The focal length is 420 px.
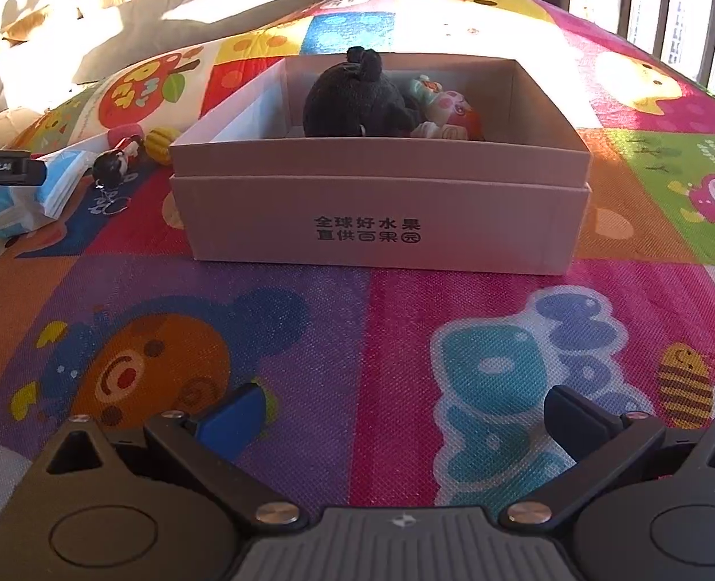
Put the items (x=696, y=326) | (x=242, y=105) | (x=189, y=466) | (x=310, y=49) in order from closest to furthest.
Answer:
1. (x=189, y=466)
2. (x=696, y=326)
3. (x=242, y=105)
4. (x=310, y=49)

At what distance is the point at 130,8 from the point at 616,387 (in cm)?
178.0

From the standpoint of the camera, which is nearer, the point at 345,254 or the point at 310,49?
the point at 345,254

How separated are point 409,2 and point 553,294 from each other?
0.437 metres

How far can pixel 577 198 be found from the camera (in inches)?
6.52

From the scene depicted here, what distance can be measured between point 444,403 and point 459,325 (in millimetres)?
40

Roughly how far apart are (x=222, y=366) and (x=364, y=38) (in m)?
0.376

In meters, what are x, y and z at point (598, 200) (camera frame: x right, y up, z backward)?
(0.160, 0.061, -0.249)

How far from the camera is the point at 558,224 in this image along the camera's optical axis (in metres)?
0.176

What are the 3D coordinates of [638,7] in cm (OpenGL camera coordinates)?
(227.6, 240.5, -240.4)

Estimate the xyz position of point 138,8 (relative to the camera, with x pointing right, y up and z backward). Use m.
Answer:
(-0.845, 1.023, -1.171)

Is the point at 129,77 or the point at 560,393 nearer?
the point at 560,393

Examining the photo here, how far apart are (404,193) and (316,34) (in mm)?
333

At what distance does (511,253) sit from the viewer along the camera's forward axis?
19.1 cm

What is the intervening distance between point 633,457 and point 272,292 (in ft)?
0.561

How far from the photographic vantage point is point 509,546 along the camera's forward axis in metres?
0.047

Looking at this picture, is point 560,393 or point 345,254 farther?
point 345,254

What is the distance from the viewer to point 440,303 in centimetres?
19.1

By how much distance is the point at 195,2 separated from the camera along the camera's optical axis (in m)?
1.156

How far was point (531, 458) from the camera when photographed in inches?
5.16

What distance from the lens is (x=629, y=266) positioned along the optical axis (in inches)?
7.84

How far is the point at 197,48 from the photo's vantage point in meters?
0.434

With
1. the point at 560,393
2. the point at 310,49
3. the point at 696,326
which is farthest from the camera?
the point at 310,49
